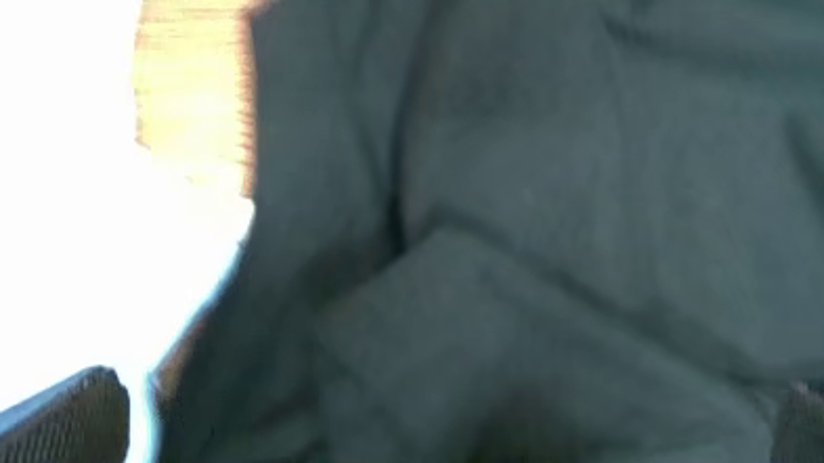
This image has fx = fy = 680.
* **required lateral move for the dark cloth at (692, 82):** Right.
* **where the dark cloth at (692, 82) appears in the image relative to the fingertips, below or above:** Above.
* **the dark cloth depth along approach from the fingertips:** 16.9 cm.
